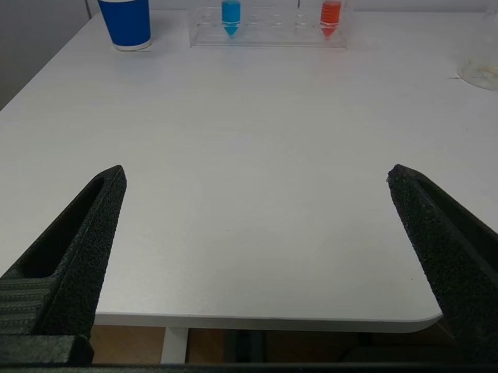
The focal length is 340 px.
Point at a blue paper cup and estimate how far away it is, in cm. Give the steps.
Location: (130, 32)
Edges: (106, 25), (150, 25)
Apparent span = 150 - 106 = 44 px
Physical span ~ 6.2 cm
Distance from the camera = focal length * physical span / apparent span = 340 * 6.2 / 44 = 47.9 cm
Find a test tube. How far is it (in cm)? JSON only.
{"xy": [232, 22], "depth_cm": 51.3}
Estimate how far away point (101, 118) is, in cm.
38.0
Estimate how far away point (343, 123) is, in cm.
36.6
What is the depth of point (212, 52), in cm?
51.0
